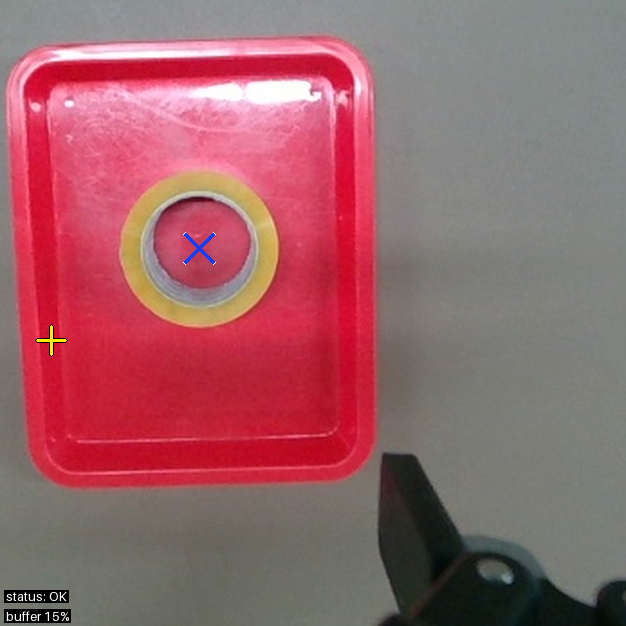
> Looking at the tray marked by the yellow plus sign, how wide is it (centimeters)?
Around 26.6 cm, I'd say.
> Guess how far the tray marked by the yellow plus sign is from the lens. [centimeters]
Close to 53.8 cm.
